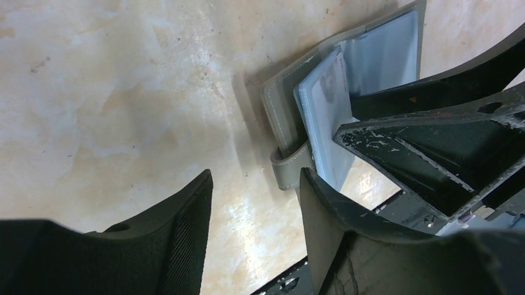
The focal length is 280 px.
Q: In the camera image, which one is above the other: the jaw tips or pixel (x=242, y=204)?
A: The jaw tips
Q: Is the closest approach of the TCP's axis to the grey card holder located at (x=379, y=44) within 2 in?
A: No
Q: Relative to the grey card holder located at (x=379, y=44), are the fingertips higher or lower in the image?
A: Lower
